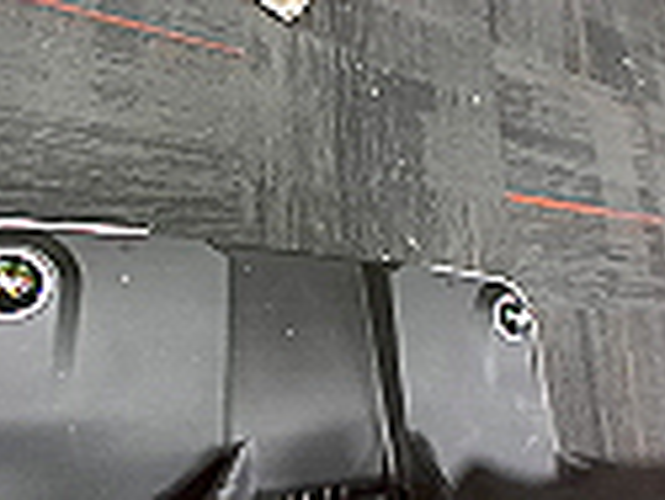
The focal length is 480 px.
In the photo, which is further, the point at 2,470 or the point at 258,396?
the point at 258,396

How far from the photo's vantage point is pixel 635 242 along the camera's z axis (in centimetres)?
131.2

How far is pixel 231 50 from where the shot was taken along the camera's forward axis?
2.665ft

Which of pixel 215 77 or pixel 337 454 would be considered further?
pixel 215 77

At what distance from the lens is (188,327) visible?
42.0 centimetres

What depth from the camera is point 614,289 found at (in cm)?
121.9

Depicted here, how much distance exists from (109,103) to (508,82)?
91.0 cm

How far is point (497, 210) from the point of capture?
41.96 inches

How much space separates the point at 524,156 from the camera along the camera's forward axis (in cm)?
114.8

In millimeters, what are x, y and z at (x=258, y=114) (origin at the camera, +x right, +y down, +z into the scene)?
(-128, -232, 817)

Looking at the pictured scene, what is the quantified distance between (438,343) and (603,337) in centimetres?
80.7

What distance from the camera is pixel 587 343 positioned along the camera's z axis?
3.701 feet

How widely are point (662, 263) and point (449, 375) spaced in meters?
1.125

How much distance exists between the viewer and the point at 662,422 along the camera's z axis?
120.7cm

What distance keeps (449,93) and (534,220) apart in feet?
1.154

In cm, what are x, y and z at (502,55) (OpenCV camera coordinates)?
(41.2, -47.0, 118.3)

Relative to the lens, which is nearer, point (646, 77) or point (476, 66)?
point (476, 66)
